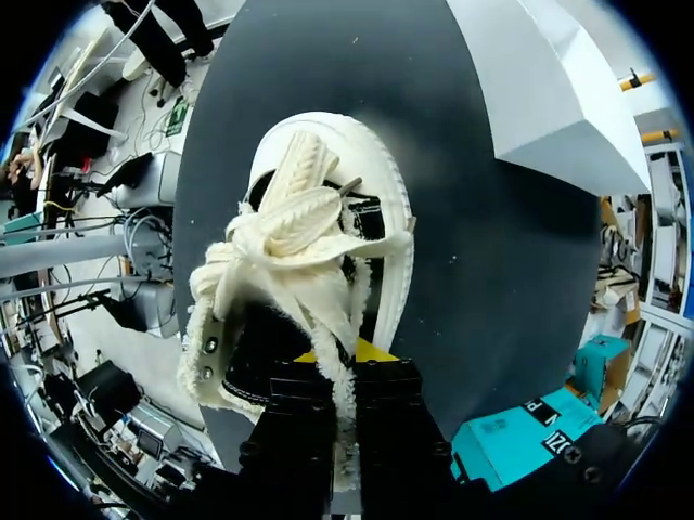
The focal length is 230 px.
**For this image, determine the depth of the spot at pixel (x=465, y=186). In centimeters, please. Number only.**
21.5

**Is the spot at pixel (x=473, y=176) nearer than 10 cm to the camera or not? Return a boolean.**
false

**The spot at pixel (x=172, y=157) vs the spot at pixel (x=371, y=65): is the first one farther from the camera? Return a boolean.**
true

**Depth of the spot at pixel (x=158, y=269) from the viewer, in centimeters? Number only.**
70.6

